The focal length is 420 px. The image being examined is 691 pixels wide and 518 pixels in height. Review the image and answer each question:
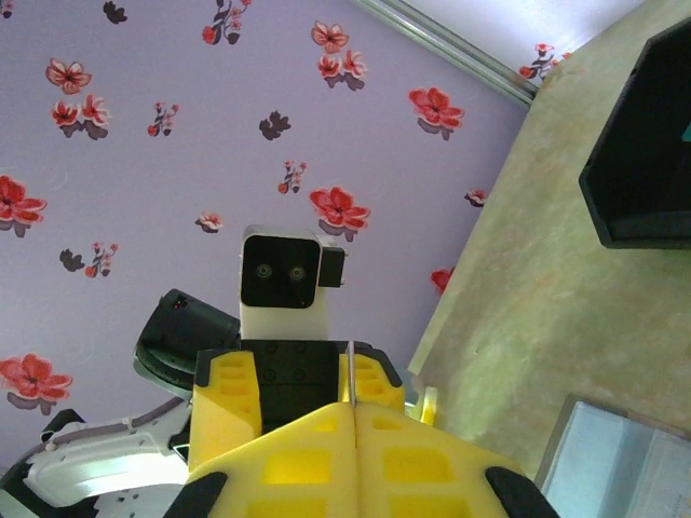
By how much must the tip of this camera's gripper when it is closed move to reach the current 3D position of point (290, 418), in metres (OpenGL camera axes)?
(-0.033, -0.048, -0.132)

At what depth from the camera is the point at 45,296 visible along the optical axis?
700 mm

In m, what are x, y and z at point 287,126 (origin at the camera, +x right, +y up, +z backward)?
(-0.112, 0.245, -0.771)

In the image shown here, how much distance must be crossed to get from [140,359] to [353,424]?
0.277 m

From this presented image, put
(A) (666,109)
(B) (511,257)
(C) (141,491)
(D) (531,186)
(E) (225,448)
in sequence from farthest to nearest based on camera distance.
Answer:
1. (D) (531,186)
2. (B) (511,257)
3. (C) (141,491)
4. (A) (666,109)
5. (E) (225,448)

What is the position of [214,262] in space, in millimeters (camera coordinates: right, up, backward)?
(-238, -5, -746)

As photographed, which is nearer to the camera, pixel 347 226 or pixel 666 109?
pixel 666 109

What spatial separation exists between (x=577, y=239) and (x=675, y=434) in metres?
0.236

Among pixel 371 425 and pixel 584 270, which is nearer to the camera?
pixel 371 425

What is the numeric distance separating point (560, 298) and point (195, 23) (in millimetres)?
745

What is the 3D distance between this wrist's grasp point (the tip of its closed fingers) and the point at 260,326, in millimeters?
145

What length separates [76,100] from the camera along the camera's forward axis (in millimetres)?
712

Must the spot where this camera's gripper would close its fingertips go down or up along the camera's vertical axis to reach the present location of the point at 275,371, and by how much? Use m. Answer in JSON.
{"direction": "down", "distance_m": 0.023}

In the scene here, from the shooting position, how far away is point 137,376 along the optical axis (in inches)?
28.41

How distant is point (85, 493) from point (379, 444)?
1.486ft

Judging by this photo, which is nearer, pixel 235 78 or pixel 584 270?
pixel 584 270

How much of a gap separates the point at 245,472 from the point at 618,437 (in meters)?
0.323

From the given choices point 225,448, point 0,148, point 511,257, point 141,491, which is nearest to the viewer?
point 225,448

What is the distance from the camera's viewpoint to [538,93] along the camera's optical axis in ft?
2.462

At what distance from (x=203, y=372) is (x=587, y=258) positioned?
1.304 ft

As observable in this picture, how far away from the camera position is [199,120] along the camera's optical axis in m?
0.746

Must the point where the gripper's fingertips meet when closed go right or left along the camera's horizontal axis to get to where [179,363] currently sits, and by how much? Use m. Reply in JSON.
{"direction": "left", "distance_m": 0.118}

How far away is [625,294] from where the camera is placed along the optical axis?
36.0 cm

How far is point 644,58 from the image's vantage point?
35.8 centimetres

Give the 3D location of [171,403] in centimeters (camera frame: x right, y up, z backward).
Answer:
(-15.9, -12.8, -37.4)

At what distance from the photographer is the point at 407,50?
80.7cm

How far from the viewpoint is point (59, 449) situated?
1.246 ft
